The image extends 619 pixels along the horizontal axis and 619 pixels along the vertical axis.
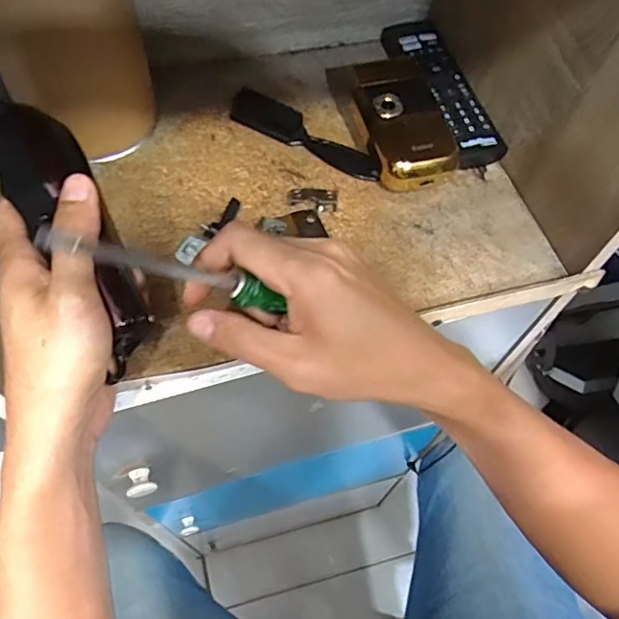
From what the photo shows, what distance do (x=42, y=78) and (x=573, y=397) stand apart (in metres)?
1.209

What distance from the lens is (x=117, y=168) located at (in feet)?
1.380

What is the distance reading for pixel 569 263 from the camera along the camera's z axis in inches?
15.09

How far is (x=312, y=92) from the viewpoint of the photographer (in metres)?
0.474

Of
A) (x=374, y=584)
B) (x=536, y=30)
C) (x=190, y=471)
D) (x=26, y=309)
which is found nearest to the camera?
(x=26, y=309)

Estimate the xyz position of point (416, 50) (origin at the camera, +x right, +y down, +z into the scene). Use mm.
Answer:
(94, -230, 476)

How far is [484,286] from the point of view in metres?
0.381

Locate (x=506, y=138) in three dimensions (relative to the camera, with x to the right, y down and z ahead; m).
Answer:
(0.156, -0.135, 0.425)

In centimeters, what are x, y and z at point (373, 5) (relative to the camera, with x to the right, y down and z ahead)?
(5.8, -27.2, 48.0)

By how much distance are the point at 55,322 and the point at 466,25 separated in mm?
391

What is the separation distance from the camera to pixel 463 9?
0.439 meters

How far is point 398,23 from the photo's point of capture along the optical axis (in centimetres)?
50.0

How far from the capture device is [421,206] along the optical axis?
16.32 inches

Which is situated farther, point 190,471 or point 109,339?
point 190,471

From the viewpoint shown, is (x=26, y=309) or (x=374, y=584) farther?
(x=374, y=584)

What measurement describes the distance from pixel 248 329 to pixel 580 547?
0.256 metres

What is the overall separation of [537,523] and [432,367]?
0.148m

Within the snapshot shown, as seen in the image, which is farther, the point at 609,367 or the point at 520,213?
the point at 609,367

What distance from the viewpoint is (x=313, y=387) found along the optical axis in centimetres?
28.4

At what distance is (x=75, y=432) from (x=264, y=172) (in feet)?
0.800

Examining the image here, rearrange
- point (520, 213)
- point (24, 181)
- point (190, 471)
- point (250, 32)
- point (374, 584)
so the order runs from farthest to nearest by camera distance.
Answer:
point (374, 584), point (190, 471), point (250, 32), point (520, 213), point (24, 181)

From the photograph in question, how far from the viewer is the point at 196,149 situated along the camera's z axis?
434mm

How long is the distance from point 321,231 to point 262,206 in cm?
5.0
